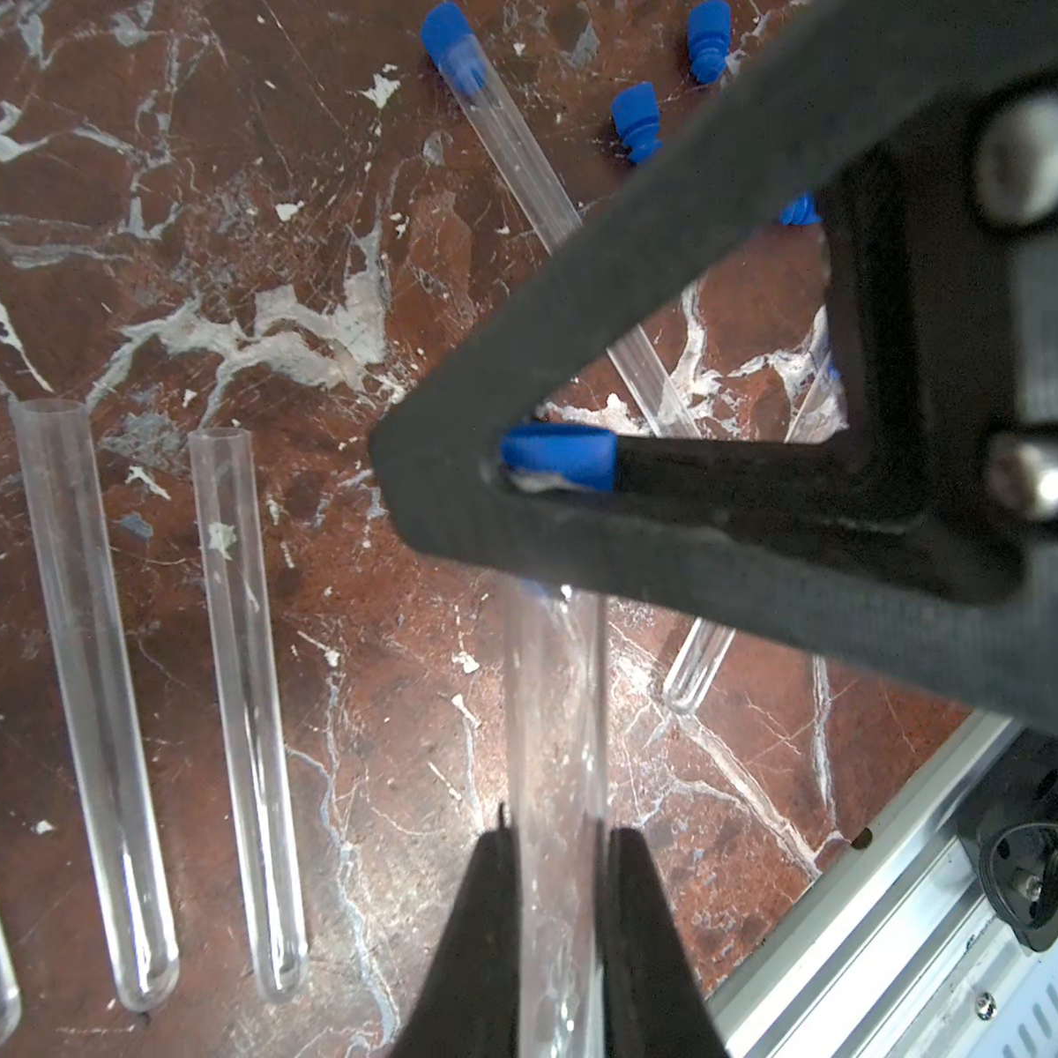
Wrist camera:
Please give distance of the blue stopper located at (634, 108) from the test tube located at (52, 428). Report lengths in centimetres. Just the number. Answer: 20.2
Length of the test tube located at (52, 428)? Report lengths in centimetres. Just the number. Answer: 15.5
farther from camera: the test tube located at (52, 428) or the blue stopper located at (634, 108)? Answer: blue stopper
